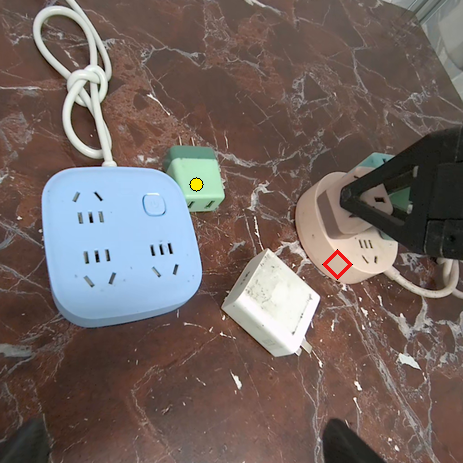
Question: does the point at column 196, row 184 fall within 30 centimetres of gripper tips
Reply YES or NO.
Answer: YES

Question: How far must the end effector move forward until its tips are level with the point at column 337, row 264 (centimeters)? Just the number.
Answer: 18.6

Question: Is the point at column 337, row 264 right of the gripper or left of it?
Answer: right

